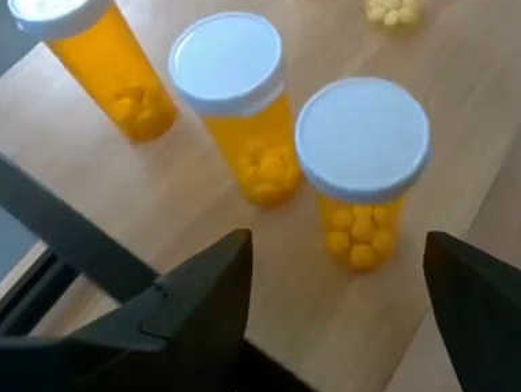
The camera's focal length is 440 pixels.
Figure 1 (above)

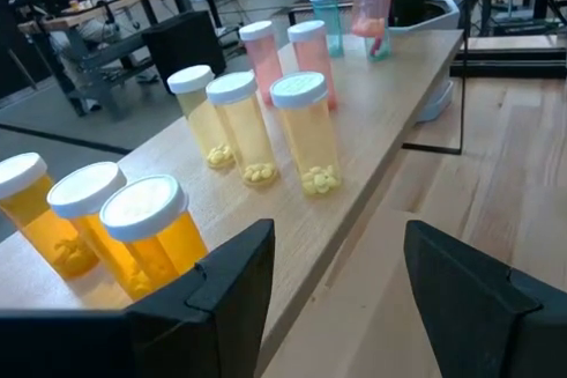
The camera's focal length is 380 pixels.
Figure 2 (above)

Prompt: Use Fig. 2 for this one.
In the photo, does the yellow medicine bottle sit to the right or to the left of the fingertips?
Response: left

